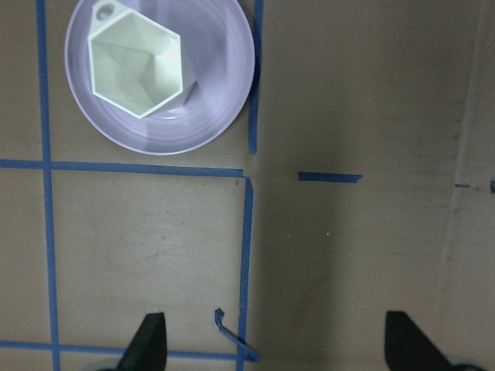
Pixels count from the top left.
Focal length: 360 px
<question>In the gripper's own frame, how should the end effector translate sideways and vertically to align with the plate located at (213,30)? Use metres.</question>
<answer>You'd move 0.051 m to the left and 0.201 m up.</answer>
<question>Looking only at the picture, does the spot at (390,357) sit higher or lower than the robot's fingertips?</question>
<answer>The spot at (390,357) is lower in the picture.</answer>
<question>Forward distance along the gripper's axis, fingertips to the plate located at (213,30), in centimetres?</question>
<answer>I'd say 24.7 cm.</answer>
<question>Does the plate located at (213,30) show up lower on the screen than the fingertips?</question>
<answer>No.</answer>
